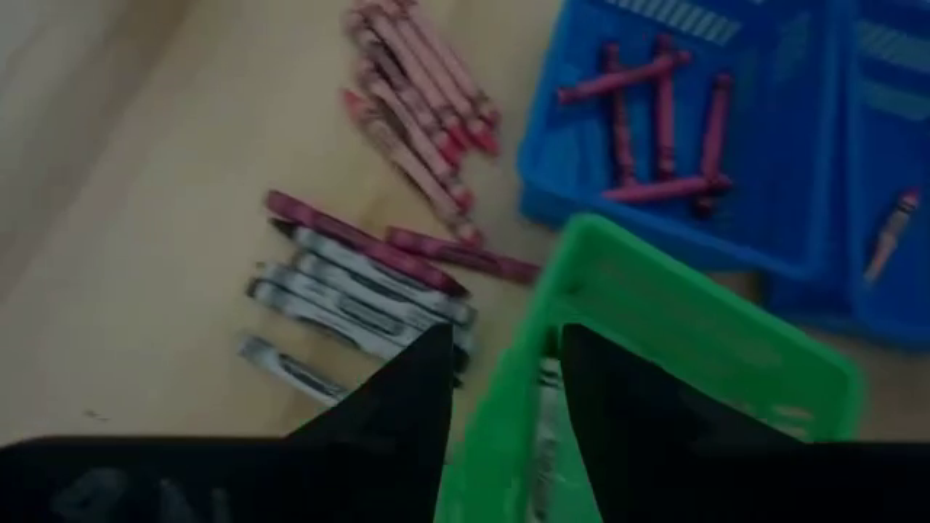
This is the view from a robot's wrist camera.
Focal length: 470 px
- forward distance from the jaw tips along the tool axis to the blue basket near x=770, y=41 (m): 0.151
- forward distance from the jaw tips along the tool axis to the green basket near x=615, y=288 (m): 0.070
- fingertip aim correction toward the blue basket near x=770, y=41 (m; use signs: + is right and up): (0.135, 0.081)
